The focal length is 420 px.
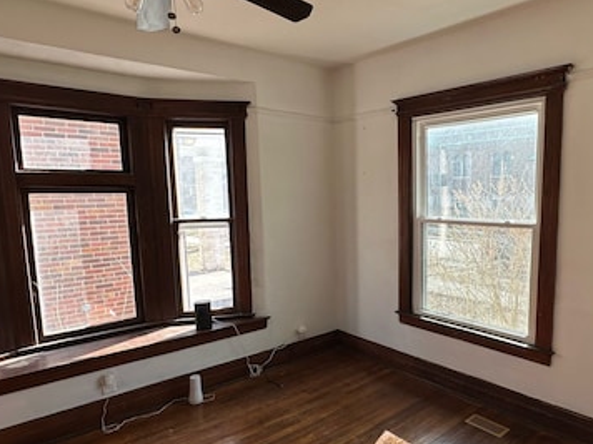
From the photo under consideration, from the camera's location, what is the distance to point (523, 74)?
235 cm

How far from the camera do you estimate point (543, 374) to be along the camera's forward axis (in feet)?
7.55

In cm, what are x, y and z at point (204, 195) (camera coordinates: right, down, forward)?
(-68, -20, 356)

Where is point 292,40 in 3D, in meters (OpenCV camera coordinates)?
(0.01, -1.29, 3.15)

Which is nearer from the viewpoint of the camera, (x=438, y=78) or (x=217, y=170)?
(x=438, y=78)

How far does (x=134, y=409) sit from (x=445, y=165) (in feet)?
9.01

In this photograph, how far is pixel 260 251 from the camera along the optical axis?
3.53 metres

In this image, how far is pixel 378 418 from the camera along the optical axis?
8.67 feet

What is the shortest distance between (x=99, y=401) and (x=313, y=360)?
159cm

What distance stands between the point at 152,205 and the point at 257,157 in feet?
2.81

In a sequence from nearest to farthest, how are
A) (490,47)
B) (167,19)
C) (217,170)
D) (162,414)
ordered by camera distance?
(167,19) → (490,47) → (162,414) → (217,170)

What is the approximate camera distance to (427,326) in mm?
3033

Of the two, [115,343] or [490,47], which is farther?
[115,343]

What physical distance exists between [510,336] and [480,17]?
80.8 inches

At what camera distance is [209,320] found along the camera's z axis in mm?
3339

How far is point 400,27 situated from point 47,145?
2447 millimetres

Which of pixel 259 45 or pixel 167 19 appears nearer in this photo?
pixel 167 19

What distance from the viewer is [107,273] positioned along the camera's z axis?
10.9 feet

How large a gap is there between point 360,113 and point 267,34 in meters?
0.96

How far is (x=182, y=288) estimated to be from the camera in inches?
140

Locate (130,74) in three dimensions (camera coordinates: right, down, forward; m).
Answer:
(-1.11, -1.03, 3.33)

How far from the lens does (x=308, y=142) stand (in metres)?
3.72

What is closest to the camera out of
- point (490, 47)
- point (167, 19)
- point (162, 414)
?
point (167, 19)
